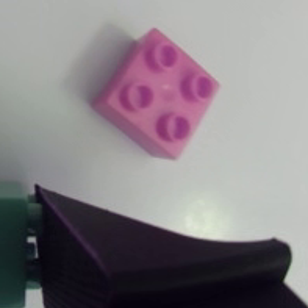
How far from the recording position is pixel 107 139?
128 millimetres

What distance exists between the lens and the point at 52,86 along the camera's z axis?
119 mm

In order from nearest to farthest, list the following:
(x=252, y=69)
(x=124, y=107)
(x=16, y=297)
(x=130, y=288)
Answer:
(x=130, y=288)
(x=16, y=297)
(x=124, y=107)
(x=252, y=69)

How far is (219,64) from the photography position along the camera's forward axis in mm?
146

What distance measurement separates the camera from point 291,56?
164 millimetres

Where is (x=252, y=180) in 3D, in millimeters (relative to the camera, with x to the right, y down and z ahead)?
(45, 12, 155)

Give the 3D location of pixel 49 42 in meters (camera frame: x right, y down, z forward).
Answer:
(-0.036, -0.039, 0.118)

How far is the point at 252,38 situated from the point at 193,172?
0.066 metres

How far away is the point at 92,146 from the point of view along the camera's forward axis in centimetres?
12.6

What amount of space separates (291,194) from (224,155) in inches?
1.89

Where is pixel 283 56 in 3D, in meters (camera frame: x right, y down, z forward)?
(0.066, -0.042, 0.162)

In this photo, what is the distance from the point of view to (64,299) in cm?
6.9

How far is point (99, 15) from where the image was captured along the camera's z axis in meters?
0.125

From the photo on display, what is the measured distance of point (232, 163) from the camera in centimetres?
15.0

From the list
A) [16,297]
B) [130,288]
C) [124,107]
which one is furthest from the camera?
[124,107]

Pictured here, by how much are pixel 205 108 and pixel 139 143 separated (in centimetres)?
2.6

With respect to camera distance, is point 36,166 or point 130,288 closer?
point 130,288

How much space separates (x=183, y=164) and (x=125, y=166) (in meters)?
0.024

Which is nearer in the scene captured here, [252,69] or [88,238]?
[88,238]

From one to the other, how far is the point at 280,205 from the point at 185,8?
0.098 metres

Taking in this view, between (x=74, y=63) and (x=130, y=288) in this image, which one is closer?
(x=130, y=288)

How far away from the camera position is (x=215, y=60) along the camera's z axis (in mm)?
145
